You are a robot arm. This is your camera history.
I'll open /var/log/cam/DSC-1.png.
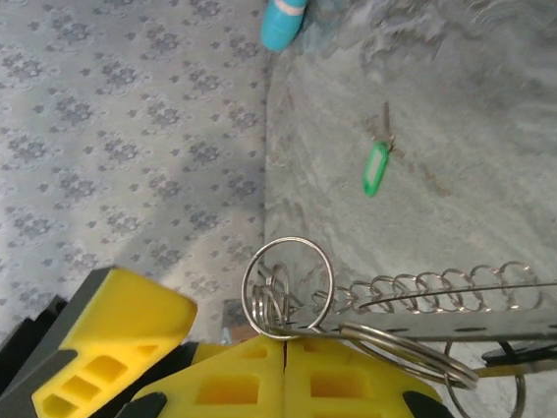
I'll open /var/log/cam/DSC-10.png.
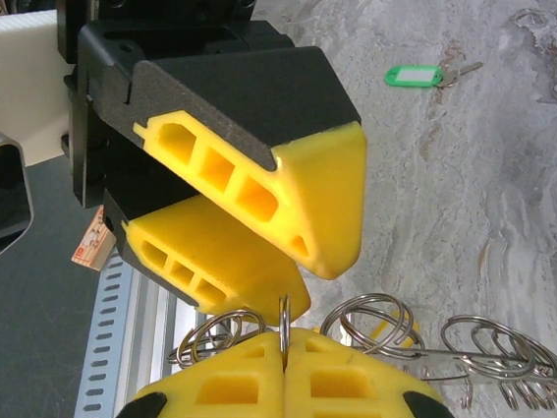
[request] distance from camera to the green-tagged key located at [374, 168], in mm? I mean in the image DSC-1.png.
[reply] 314 mm
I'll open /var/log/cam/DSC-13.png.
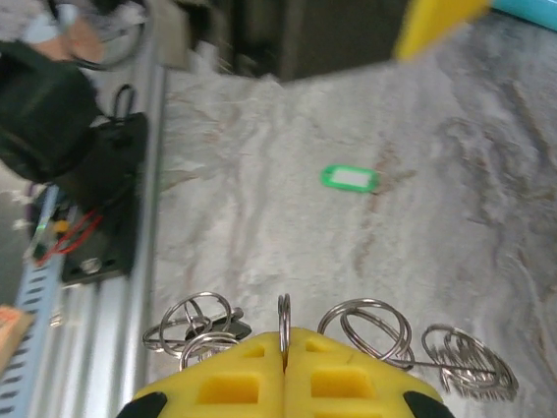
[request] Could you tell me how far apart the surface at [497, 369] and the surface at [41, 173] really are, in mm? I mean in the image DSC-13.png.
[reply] 347 mm
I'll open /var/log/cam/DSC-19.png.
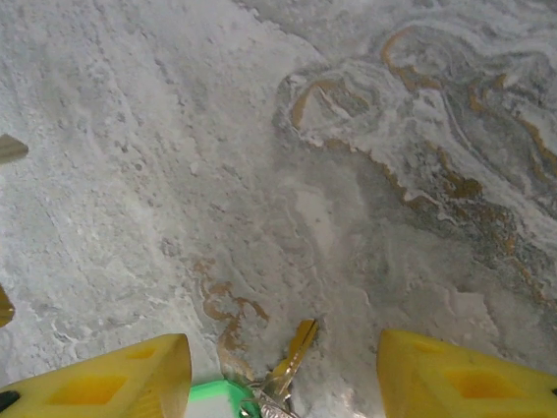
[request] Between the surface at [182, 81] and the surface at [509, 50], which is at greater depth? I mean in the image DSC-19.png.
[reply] the surface at [182, 81]
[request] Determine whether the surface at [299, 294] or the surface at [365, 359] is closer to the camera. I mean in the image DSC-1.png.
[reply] the surface at [365, 359]
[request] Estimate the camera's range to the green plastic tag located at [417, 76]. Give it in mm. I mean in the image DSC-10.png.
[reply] 324 mm
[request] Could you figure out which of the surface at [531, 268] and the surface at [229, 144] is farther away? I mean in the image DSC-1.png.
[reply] the surface at [229, 144]
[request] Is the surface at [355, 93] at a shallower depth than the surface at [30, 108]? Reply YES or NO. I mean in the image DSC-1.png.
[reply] YES
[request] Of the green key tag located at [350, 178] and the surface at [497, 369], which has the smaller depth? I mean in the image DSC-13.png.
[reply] the surface at [497, 369]
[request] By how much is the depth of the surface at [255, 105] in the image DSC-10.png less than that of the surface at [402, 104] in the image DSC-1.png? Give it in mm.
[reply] 193 mm
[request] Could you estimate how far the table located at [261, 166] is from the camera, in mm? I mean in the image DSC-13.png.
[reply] 357 mm
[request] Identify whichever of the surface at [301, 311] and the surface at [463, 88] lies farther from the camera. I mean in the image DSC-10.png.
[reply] the surface at [463, 88]
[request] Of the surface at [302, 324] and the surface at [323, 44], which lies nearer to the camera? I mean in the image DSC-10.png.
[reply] the surface at [302, 324]
